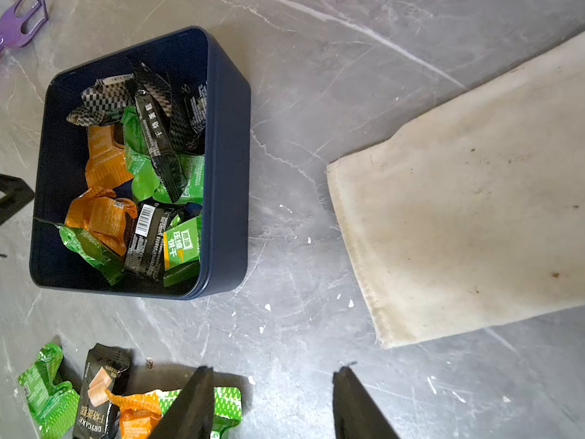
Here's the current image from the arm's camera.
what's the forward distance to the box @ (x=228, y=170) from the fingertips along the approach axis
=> roughly 141 millimetres
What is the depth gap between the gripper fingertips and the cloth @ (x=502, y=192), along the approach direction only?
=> roughly 96 millimetres
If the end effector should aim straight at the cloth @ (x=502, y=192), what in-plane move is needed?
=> right by 141 millimetres, then up by 30 millimetres
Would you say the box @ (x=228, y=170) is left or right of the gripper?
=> left
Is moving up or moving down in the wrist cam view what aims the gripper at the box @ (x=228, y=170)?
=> up
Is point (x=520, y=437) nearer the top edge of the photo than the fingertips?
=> no
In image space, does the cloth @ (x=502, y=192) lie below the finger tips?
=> no
